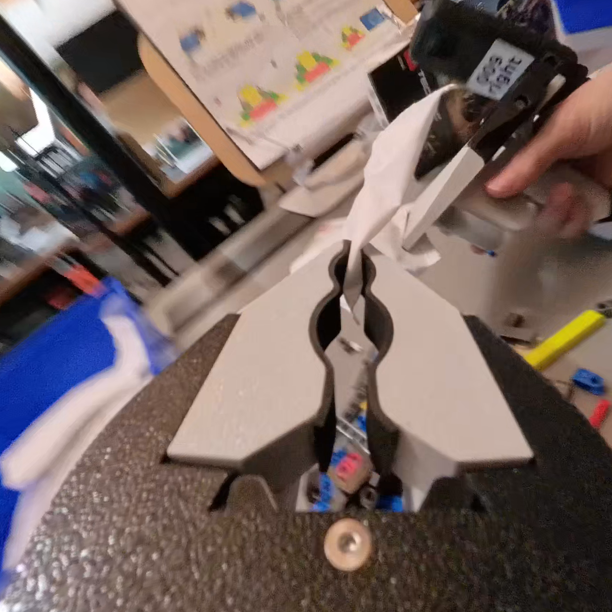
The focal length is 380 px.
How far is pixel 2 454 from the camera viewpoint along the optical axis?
0.45m

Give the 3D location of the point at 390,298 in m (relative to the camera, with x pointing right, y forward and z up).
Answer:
(0.024, 0.101, 0.003)

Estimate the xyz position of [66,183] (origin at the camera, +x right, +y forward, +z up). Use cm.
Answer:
(-84.5, 147.9, 45.6)

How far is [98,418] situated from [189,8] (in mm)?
469

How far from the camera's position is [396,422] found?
0.07m

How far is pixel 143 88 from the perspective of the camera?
61.05 inches

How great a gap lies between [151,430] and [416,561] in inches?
1.96

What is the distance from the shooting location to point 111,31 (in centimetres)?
140.9

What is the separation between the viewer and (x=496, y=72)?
0.24 meters

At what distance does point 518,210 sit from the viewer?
0.663 feet

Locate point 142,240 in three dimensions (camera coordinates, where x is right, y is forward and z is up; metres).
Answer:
(-0.653, 1.664, 0.283)

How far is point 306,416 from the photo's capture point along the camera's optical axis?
73mm

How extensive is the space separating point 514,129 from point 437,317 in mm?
165

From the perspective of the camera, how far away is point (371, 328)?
10.7 cm

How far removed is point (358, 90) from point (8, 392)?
0.54m

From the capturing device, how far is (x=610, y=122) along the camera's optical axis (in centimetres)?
18.4
